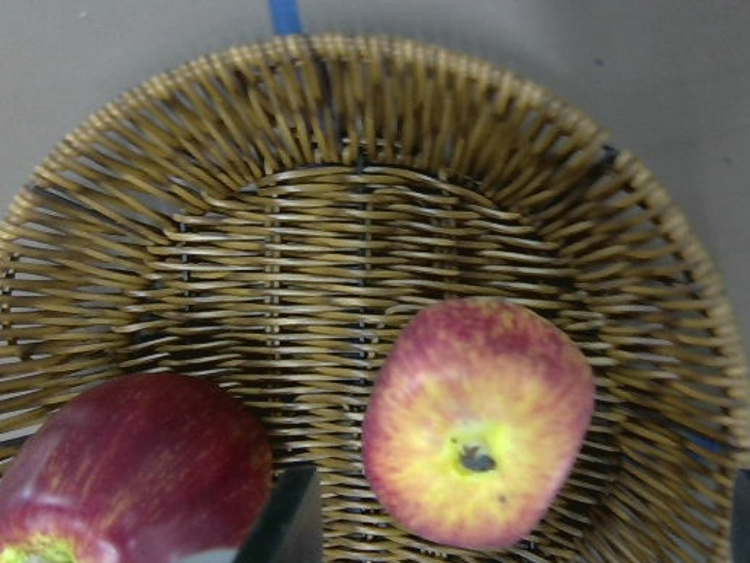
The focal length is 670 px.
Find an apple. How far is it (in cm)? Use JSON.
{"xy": [479, 411], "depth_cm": 17.3}
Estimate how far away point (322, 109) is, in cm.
21.1
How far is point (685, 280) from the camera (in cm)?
20.2
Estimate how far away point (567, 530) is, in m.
0.25
